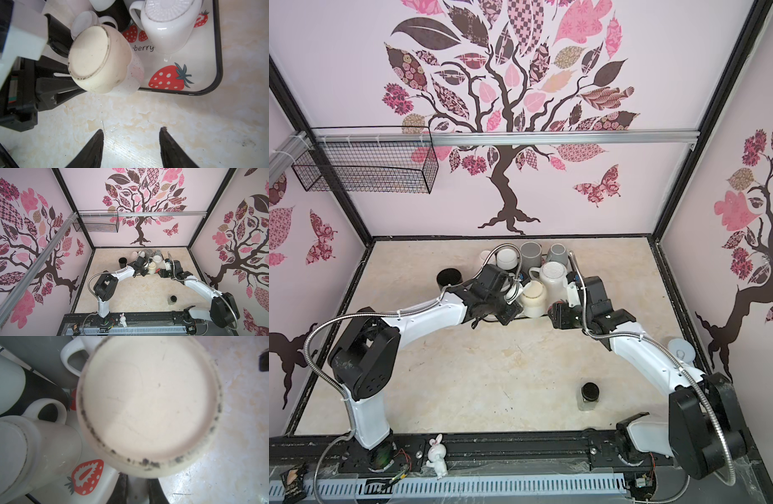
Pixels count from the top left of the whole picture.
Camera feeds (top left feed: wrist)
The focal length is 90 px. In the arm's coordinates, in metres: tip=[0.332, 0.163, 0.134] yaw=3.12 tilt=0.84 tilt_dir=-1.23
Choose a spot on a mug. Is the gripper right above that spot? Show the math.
Mug: pixel (94, 58)
Spot straight below the gripper: (150, 121)
Offset right in the picture ≈ -0.036 m
Offset up in the picture ≈ 0.075 m
Picture right, in the arm's axes = (cos(yaw), sin(yaw)) = (cos(3.12), sin(3.12)) = (-1.000, 0.022)
Picture up, in the arm's axes = (-sin(yaw), cos(yaw)) = (-0.022, -1.000)
Move = offset right · picture right + offset up · picture up = -0.036 · (-1.000, 0.022) + 0.075 · (-0.022, -1.000) = (0.034, -0.076) m
New position = tip + move = (0.332, 0.163) + (0.034, -0.076) = (0.366, 0.087) m
Distance to move = √(0.034² + (-0.076)²) = 0.083 m
Lined up (within 0.02 m)? 0.083 ≥ 0.02, so no
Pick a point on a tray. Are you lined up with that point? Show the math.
Tray: pixel (218, 72)
Spot straight below the gripper: (150, 121)
Offset right in the picture ≈ 0.126 m
Offset up in the picture ≈ 0.079 m
Picture right, in the arm's axes = (cos(yaw), sin(yaw)) = (cos(3.12), sin(3.12)) = (-1.000, 0.022)
Picture up, in the arm's axes = (-sin(yaw), cos(yaw)) = (-0.022, -1.000)
Move = offset right · picture right + offset up · picture up = 0.126 · (-1.000, 0.022) + 0.079 · (-0.022, -1.000) = (-0.128, -0.076) m
New position = tip + move = (0.332, 0.163) + (-0.128, -0.076) = (0.204, 0.087) m
Distance to move = √((-0.128)² + (-0.076)²) = 0.149 m
Lined up (within 0.02 m)? 0.149 ≥ 0.02, so no
